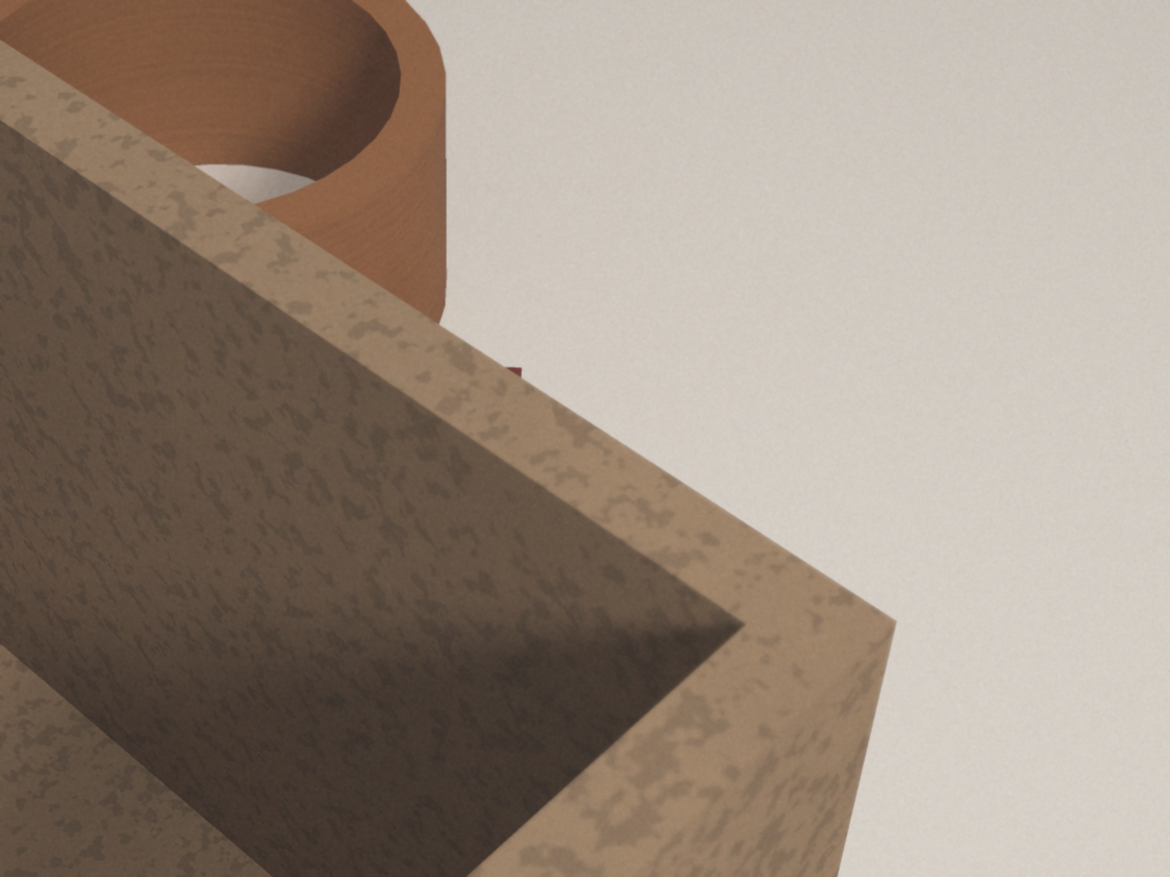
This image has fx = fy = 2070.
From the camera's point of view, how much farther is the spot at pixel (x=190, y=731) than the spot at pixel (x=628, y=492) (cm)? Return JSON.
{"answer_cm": 9.6}
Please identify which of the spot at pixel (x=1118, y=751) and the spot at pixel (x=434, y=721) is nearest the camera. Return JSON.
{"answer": "spot at pixel (x=434, y=721)"}
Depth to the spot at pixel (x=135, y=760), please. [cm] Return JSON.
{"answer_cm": 31.4}
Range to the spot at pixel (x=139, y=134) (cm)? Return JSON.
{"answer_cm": 23.3}
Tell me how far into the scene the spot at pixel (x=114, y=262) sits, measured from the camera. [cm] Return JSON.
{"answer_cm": 23.3}
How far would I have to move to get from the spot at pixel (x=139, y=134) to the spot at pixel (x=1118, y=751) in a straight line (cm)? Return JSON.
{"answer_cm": 18.4}
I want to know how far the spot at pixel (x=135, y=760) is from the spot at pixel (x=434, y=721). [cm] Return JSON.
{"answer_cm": 9.3}
